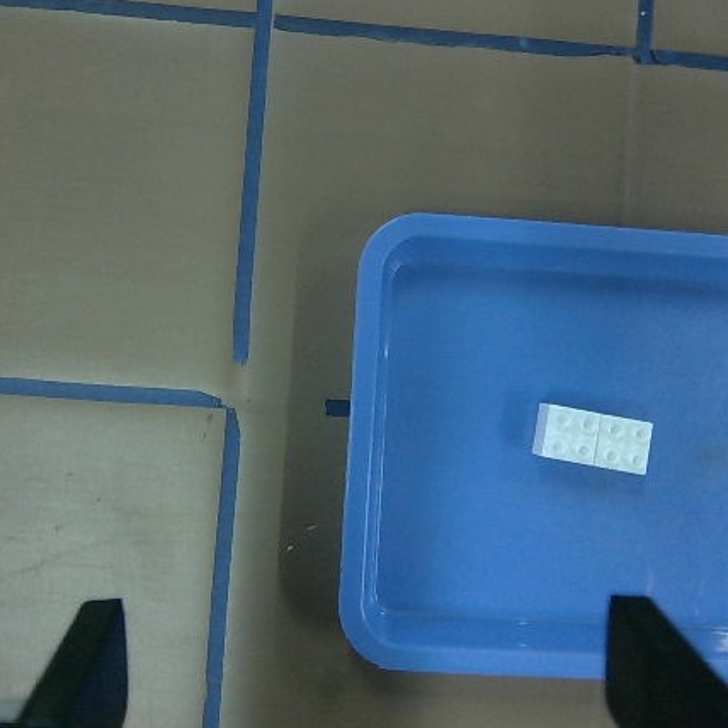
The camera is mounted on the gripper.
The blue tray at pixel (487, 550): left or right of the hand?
Right for the blue tray at pixel (487, 550).
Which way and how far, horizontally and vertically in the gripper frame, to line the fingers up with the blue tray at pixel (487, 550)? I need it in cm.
In gripper coordinates, pointing the fingers straight at the blue tray at pixel (487, 550) calls for a shift of 9.6 cm to the right and 12.0 cm down.
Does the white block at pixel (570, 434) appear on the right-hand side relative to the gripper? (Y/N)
Y
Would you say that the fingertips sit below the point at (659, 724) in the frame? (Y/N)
N.
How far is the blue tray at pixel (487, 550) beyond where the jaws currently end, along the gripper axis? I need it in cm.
It's 31.9 cm.
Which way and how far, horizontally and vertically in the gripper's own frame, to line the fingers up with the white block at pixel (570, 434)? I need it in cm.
Shift 14.4 cm to the right and 4.6 cm down.
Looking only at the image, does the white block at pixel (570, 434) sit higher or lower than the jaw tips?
The white block at pixel (570, 434) is higher in the image.
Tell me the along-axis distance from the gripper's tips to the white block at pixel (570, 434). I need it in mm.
About 316 mm along the axis.
